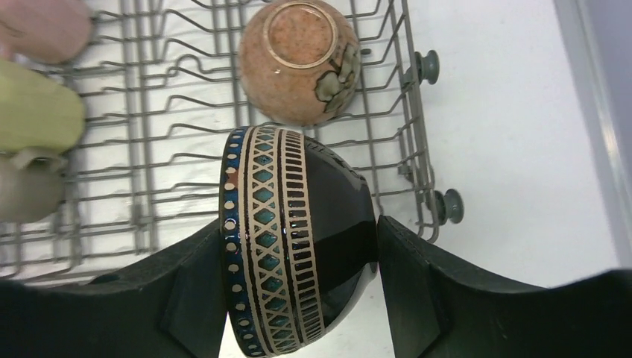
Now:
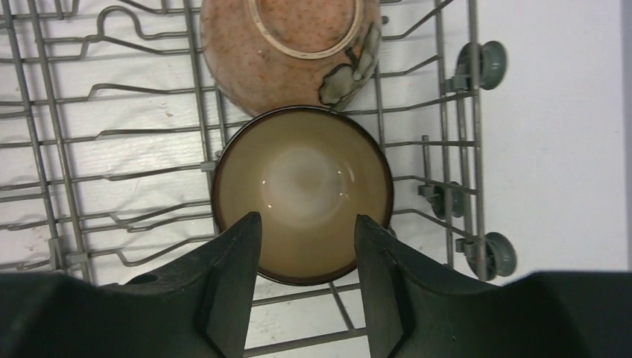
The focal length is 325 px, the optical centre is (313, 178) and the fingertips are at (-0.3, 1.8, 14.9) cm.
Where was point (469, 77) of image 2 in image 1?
[411, 74]
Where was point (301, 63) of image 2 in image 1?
[300, 71]
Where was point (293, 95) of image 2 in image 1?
[297, 95]
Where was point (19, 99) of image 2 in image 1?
[123, 113]
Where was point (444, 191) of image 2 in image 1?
[411, 164]
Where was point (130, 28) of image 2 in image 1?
[195, 67]
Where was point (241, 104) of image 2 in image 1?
[264, 107]
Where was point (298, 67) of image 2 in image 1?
[298, 75]
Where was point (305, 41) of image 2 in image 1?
[301, 58]
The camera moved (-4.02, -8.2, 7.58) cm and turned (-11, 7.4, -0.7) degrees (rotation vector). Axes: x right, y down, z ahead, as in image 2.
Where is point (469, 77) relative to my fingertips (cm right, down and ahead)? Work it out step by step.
Match in image 1: (411, 74)
Lens distortion: small
Corrected for the turn = (411, 74) rotated by (11, -7.4, 0.7) degrees = (374, 5)
Disparity in x = 374 - 469 = -95 px
Pixels from centre = 374 - 313 = 61 px
Depth = (focal length · move right - pixels from centre · move ahead) / disparity = (325 · (-4.02) - 61 · 7.58) / (-95) = (-1306.5 - 462.38) / (-95) = -1768.88 / (-95) = 18.6 cm
Right of the camera = (x - centre x) · depth / focal length = (469 - 313) · 18.6 / 325 = 8.9 cm
Down from the camera = (y - centre y) · depth / focal length = (77 - 178) · 18.6 / 325 = -5.8 cm
From the fingertips = (right, down, depth) - fingertips = (8.9, -5.8, 18.6) - (-0.3, 1.8, 14.9) = (9.2, -7.6, 3.7) cm
Between the fingers? no
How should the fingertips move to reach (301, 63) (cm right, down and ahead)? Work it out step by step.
Match in image 1: (300, 71)
Lens distortion: small
Corrected for the turn = (300, 71) rotated by (11, -7.4, 0.7) degrees = (256, -7)
Disparity in y = -7 - 63 = -70 px
Pixels from centre = -7 - 178 = -185 px
Depth = (focal length · move down - pixels from centre · move ahead) / disparity = (325 · (-8.2) - (-185) · 7.58) / (-70) = (-2665 - (-1402.3)) / (-70) = -1262.7 / (-70) = 18.0 cm
Right of the camera = (x - centre x) · depth / focal length = (301 - 313) · 18.0 / 325 = -0.7 cm
Down from the camera = (y - centre y) · depth / focal length = (63 - 178) · 18.0 / 325 = -6.4 cm
From the fingertips = (right, down, depth) - fingertips = (-0.7, -6.4, 18.0) - (-0.3, 1.8, 14.9) = (-0.4, -8.2, 3.1) cm
Between the fingers? no
